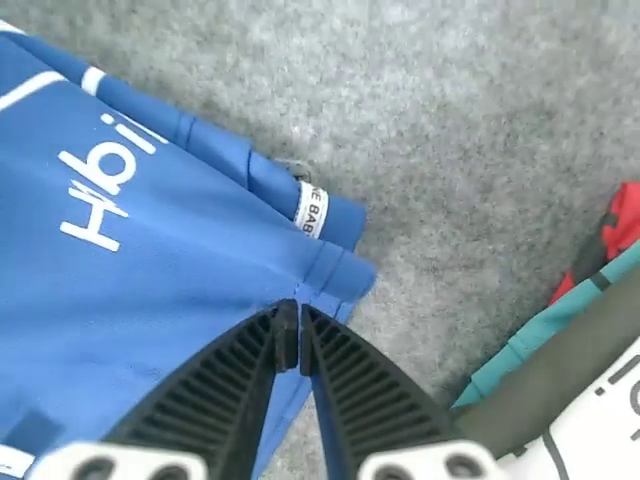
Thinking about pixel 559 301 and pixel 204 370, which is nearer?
pixel 204 370

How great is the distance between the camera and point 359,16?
6.11 inches

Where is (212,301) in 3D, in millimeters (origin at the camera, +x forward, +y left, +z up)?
(145, 33, -21)

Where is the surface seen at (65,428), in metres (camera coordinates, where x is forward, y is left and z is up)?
(0.152, 0.084, -0.064)

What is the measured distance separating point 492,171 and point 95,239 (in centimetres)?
13.8

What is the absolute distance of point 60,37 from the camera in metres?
0.15

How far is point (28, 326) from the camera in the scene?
0.14 m

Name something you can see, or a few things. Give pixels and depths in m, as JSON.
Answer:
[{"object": "teal garment", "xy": [520, 350], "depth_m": 0.167}, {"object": "small white label", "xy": [312, 209], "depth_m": 0.158}, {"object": "red garment", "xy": [622, 225], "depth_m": 0.166}]

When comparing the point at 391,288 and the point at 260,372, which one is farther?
the point at 391,288

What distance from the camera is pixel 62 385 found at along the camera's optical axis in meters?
0.15

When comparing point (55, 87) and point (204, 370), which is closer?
point (204, 370)

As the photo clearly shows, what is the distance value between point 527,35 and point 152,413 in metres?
0.16

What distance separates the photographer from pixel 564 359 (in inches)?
5.67

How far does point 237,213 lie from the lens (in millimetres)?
138

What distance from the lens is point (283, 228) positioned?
14.0cm

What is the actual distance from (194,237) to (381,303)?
79 millimetres

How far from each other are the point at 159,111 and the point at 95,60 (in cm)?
3.8

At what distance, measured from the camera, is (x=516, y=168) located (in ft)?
0.55
